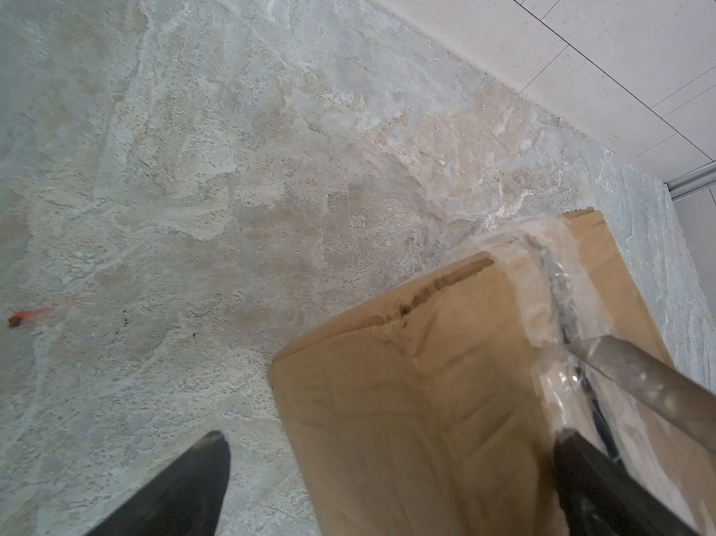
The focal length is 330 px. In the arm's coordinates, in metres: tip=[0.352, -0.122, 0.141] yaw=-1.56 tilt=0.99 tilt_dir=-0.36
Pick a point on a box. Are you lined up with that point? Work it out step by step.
Box: pixel (427, 395)
Spot straight below the gripper: (386, 450)
Offset right in the picture ≈ -0.002 m
Offset up in the picture ≈ 0.012 m
Picture right, in the arm's axes = (cos(yaw), sin(yaw)) = (cos(-1.56), sin(-1.56)) = (0.011, -1.000)
Picture up, in the arm's axes = (-sin(yaw), cos(yaw)) = (1.000, 0.011)
Move = offset right * picture right + offset up * picture up = -0.002 * (0.011, -1.000) + 0.012 * (1.000, 0.011) = (0.012, 0.002) m
New position = tip + move = (0.352, -0.122) + (0.012, 0.002) = (0.364, -0.120) m
Length of the move = sqrt(0.012^2 + 0.002^2) = 0.012 m
Lined up (within 0.02 m)? 0.012 < 0.02, so yes
